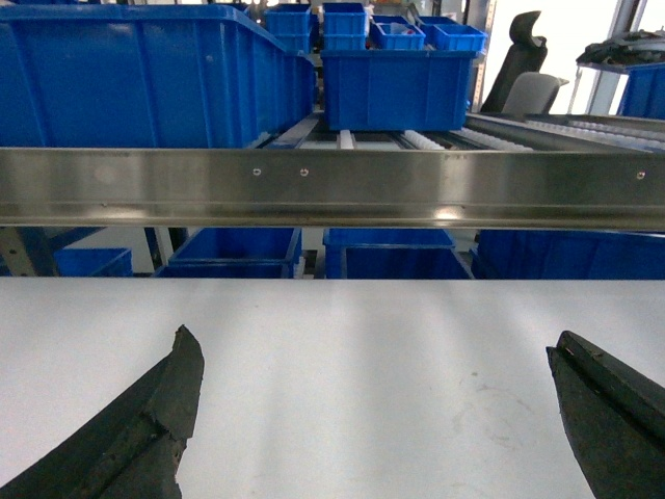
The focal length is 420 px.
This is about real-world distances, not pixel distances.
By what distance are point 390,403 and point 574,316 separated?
11.27 inches

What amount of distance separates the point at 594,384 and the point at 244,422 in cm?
35.4

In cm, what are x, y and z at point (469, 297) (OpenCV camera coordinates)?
(17.0, 5.2, 56.2)

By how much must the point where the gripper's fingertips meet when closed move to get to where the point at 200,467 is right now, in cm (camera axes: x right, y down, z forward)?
(-12.7, 15.1, 24.6)

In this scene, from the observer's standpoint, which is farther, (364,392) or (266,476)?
(364,392)

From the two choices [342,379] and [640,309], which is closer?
[342,379]

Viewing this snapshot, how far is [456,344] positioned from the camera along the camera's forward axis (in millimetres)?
480

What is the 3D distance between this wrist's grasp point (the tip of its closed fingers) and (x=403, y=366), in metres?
0.365

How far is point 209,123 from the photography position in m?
0.494

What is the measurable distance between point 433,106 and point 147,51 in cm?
66.2

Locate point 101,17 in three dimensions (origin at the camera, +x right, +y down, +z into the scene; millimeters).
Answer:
(-259, -260, 446)

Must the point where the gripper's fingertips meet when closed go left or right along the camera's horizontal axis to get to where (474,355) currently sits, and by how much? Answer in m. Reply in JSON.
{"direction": "right", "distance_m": 0.138}

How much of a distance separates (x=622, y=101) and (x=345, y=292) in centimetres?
126.3

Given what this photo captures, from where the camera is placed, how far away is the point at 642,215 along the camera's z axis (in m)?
0.552

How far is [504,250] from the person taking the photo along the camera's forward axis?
39.99 inches

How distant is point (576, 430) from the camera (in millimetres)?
88

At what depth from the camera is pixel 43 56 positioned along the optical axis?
0.469 m

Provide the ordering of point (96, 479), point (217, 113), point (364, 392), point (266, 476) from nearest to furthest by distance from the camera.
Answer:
point (96, 479) < point (266, 476) < point (364, 392) < point (217, 113)

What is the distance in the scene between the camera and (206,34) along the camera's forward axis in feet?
1.502

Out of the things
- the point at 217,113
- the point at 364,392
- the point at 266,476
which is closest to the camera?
the point at 266,476

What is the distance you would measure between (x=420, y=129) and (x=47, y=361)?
0.839 m

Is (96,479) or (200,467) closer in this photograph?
(96,479)

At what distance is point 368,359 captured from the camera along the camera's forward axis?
45.8cm

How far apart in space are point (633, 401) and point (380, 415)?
0.342 m

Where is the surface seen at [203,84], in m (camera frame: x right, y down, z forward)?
(-0.158, -0.198, 0.473)

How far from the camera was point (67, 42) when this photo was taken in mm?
461

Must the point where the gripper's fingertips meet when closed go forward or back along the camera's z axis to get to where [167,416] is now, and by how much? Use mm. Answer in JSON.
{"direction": "back", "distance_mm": 21}
